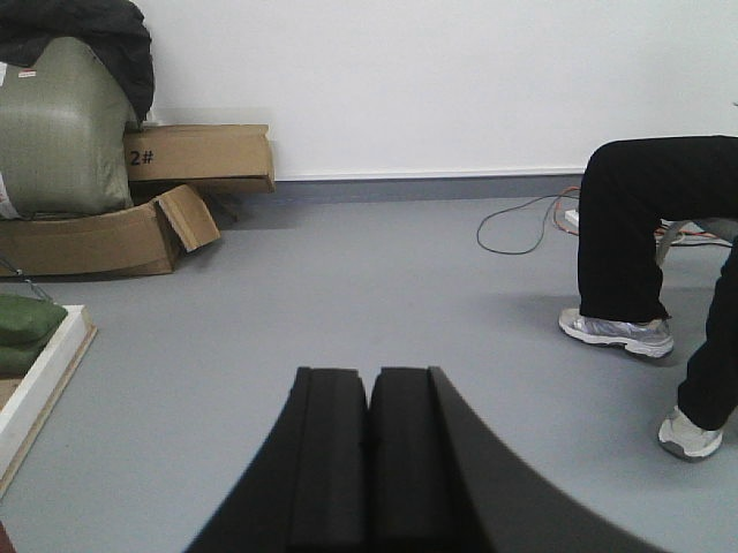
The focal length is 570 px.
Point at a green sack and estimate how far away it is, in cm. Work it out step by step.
Position in the image: (29, 319)
Edges: (33, 298), (33, 363)
Apparent size = 363 - 298 = 65 px
Real size: about 17.0 cm
Distance = focal length * real size / apparent size = 570 * 17.0 / 65 = 149.1 cm
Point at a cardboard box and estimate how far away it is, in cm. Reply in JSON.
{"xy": [216, 158], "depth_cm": 201.5}
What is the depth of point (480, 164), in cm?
237.1
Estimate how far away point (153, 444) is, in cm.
127.9
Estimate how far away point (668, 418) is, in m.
1.283
